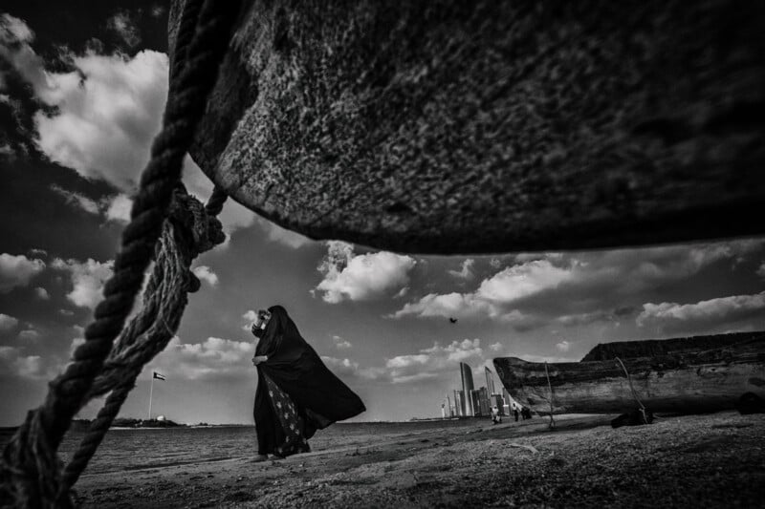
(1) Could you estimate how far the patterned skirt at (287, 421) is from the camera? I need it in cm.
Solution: 437
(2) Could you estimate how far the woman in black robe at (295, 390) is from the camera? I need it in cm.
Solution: 446
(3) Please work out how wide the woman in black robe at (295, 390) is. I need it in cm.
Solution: 96
